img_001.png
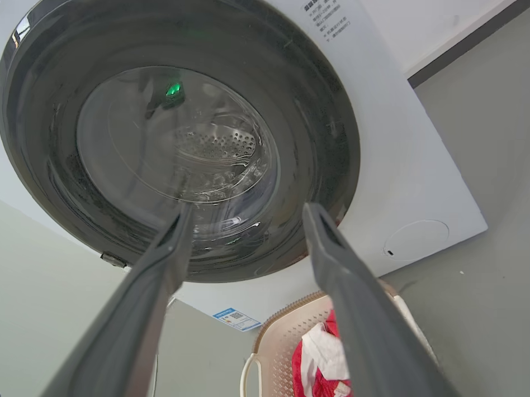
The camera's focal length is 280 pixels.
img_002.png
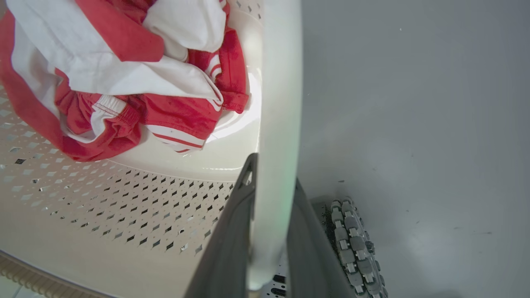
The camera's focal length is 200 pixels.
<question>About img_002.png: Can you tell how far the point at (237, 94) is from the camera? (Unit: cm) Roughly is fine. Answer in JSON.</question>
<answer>{"result_cm": 20}</answer>
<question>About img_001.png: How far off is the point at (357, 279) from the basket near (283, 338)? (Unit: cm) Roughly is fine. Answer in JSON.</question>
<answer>{"result_cm": 56}</answer>
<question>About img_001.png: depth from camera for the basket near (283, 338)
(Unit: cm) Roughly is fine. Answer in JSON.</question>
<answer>{"result_cm": 57}</answer>
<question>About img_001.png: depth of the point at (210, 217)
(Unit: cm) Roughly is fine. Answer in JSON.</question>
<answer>{"result_cm": 52}</answer>
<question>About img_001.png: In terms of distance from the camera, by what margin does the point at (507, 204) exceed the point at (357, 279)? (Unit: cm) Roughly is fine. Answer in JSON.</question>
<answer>{"result_cm": 45}</answer>
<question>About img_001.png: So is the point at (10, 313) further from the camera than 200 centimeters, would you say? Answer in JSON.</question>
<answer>{"result": false}</answer>
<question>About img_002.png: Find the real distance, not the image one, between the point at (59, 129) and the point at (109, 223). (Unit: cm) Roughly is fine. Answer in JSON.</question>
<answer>{"result_cm": 11}</answer>
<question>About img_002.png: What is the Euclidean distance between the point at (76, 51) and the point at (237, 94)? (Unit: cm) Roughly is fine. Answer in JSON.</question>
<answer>{"result_cm": 13}</answer>
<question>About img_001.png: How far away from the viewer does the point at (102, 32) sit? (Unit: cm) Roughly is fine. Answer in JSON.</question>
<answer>{"result_cm": 28}</answer>
